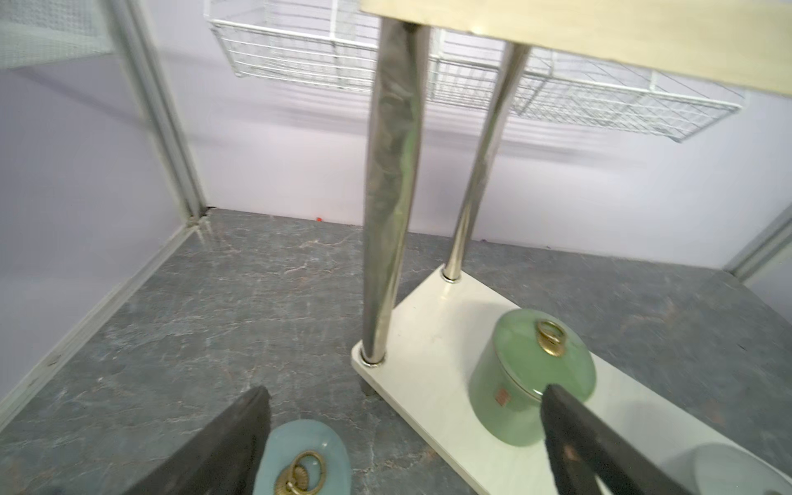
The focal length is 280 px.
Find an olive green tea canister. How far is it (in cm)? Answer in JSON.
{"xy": [531, 376], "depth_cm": 20.3}
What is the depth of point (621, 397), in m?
0.293
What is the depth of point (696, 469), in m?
0.164
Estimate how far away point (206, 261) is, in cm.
44.4
